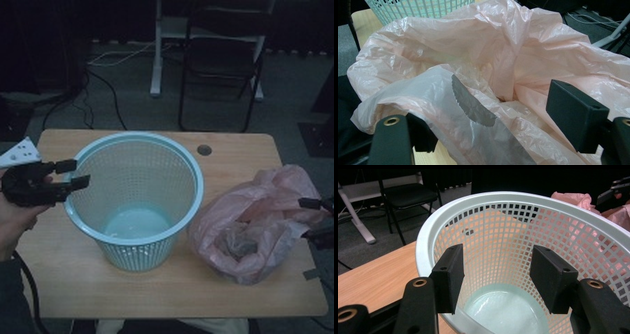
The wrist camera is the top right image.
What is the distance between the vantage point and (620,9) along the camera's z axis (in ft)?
5.341

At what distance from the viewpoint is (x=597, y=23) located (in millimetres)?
1698

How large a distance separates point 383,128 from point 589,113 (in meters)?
0.090

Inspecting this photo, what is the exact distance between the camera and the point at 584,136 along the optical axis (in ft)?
0.236

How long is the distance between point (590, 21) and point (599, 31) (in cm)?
21.0

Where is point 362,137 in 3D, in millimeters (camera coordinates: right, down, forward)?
(-232, 104, 284)

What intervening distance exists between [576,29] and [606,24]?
0.377 m

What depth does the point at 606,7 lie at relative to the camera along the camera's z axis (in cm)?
171.9

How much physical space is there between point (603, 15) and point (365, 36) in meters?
2.319

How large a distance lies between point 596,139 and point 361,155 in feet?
1.164

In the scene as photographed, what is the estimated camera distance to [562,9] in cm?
166.8

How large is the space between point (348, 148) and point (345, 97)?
12.8 cm

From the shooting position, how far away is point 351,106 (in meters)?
0.323

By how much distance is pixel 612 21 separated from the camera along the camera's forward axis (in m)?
1.710

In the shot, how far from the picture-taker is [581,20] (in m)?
1.740

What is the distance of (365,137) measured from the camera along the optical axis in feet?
0.931

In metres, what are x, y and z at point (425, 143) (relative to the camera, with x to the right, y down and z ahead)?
(-0.030, 0.031, 0.077)

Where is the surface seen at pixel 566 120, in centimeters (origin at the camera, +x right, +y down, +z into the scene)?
(4.7, 2.1, 8.5)
